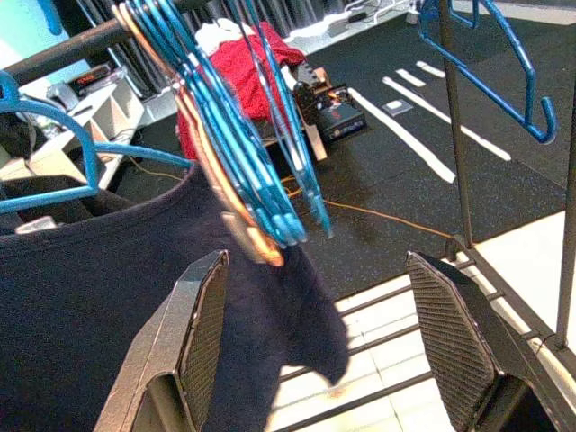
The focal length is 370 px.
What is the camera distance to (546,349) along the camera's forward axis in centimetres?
73.1

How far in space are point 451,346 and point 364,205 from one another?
1.15 m

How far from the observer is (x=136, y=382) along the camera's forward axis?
0.215 feet

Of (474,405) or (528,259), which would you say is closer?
(474,405)

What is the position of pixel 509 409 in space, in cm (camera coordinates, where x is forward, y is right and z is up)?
(6.6, 4.0, -3.5)

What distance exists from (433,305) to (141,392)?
2.76 inches

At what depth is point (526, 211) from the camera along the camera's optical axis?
962 mm

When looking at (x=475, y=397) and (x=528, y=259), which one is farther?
(x=528, y=259)

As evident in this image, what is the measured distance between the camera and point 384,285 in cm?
95.8

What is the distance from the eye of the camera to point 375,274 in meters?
0.99

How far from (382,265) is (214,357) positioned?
96.6 cm

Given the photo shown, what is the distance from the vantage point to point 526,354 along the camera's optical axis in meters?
0.07

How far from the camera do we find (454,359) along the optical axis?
8.0 centimetres

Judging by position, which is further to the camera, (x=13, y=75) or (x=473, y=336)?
(x=13, y=75)

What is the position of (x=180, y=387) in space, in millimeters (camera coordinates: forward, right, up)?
(69, -20, -33)

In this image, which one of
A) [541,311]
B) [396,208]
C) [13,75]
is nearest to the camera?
[13,75]

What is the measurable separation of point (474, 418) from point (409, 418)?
0.77 m

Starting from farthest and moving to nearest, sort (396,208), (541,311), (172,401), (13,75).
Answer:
(396,208), (541,311), (13,75), (172,401)

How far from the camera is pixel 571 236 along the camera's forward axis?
0.51 meters

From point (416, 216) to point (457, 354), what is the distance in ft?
3.49

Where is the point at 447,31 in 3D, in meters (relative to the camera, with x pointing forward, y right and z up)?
(0.586, 0.260, 0.290)

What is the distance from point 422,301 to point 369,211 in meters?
1.10

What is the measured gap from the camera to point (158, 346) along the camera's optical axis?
72 millimetres
